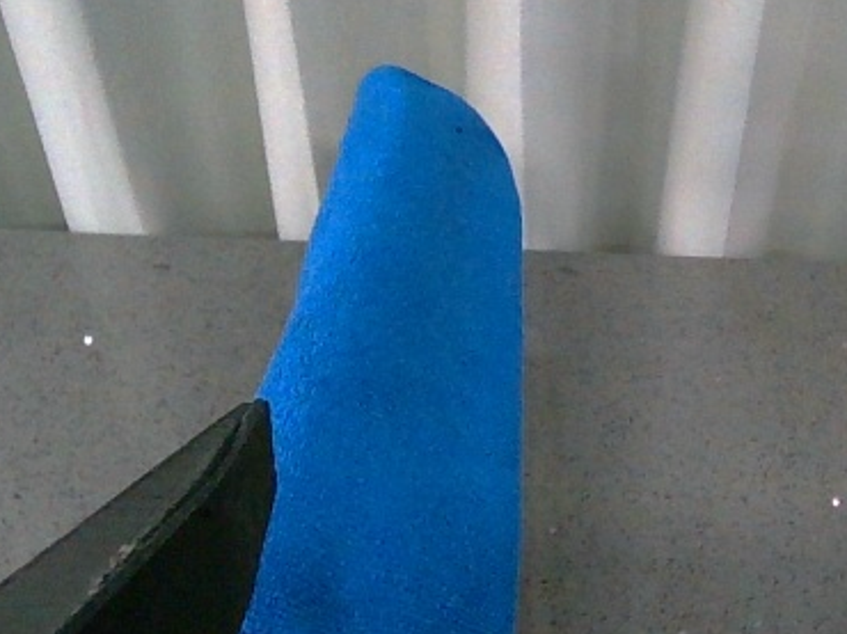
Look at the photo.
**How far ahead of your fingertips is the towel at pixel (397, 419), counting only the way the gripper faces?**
0.159 meters ahead.

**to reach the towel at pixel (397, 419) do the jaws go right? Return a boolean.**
false

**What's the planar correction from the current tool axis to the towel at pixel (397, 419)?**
You'd move 0.062 meters to the left and 0.133 meters down.

